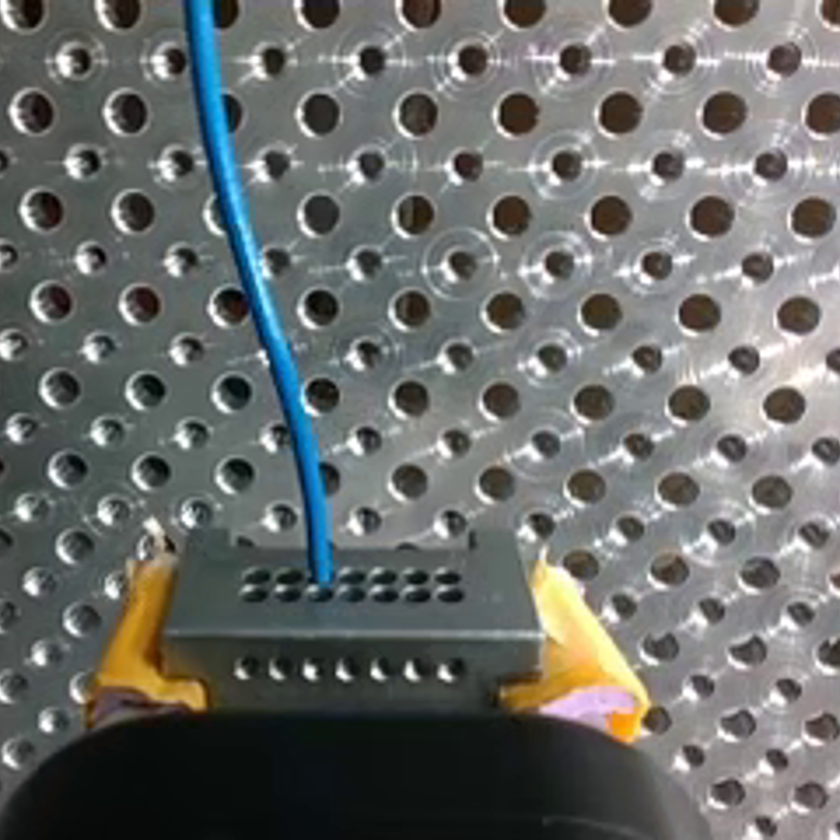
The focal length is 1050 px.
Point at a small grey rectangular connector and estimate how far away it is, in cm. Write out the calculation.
Position in the image: (411, 638)
Opposite edges: (166, 621), (537, 621)
Span in pixels = 537 − 166 = 371 px
Actual span ≈ 4.1 cm
Distance from the camera = focal length × actual span / span in pixels = 1050 × 4.1 / 371 = 11.6 cm
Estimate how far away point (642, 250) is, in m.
0.220
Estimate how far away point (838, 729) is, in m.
0.257
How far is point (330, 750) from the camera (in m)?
0.080
